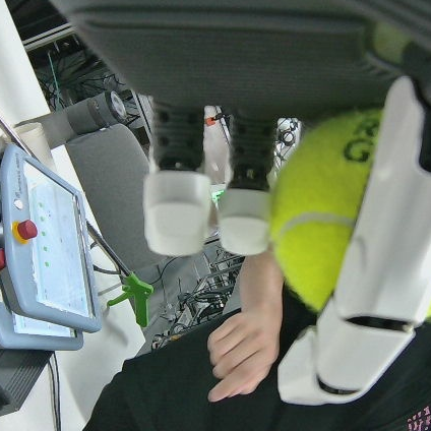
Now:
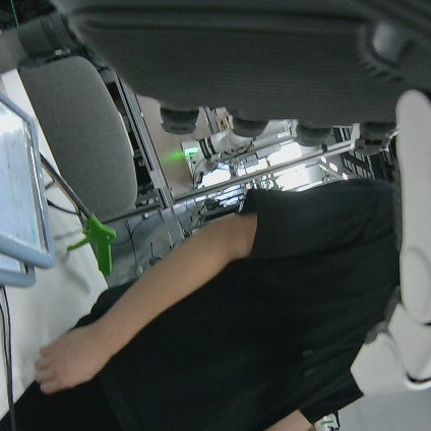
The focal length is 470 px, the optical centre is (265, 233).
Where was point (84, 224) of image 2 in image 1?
[124, 281]
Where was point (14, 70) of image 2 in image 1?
[62, 145]
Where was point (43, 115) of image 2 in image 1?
[85, 179]
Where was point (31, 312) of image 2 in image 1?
[76, 371]
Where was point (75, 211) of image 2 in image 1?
[116, 271]
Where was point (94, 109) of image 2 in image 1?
[131, 169]
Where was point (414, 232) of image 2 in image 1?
moved
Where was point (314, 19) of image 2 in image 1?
on the gripper
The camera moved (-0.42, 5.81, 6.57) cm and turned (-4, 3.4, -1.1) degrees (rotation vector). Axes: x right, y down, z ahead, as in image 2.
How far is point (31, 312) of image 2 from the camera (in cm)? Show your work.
Match in image 1: (76, 371)
Lens distortion: small
Without the rotation = (76, 371) rotated by (4, -3.4, 1.1) degrees = (44, 335)
Parallax in y = 335 - 312 = 23 px
Pixels from centre = 335 - 233 = 102 px
Depth = (focal length * move down - pixels from centre * move ahead) / parallax = (470 * 5.81 - 102 * 6.57) / 23 = (2730.7 - 670.14) / 23 = 2060.56 / 23 = 89.6 cm
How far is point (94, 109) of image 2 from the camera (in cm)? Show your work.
Match in image 1: (131, 169)
Lens distortion: small
Without the rotation = (131, 169) rotated by (4, -3.4, 1.1) degrees = (100, 131)
Parallax in y = 131 - 109 = 22 px
Pixels from centre = 131 - 233 = -102 px
Depth = (focal length * move down - pixels from centre * move ahead) / parallax = (470 * 5.81 - (-102) * 6.57) / 22 = (2730.7 - (-670.14)) / 22 = 3400.84 / 22 = 154.6 cm
